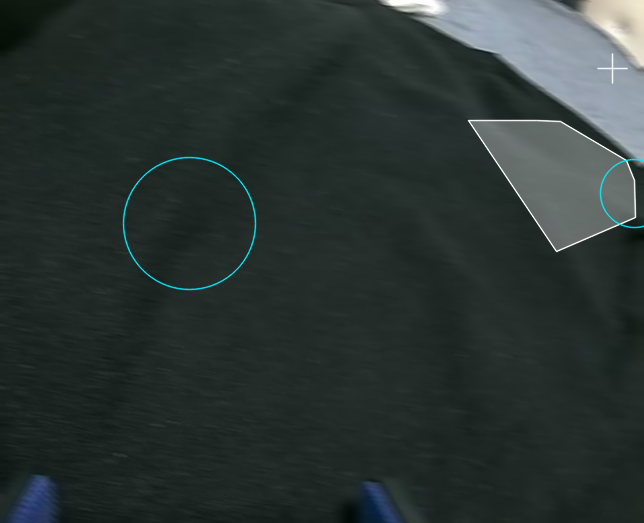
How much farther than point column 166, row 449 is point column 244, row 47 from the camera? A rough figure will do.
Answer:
118 millimeters
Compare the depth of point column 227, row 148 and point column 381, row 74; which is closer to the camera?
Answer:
Point column 227, row 148
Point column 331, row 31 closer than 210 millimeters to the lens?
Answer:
No
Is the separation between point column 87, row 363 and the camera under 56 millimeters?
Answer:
No
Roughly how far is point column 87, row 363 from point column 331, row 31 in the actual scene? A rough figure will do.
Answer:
242 millimeters
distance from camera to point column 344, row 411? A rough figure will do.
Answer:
146 millimeters
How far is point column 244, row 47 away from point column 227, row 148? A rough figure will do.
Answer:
75 millimeters
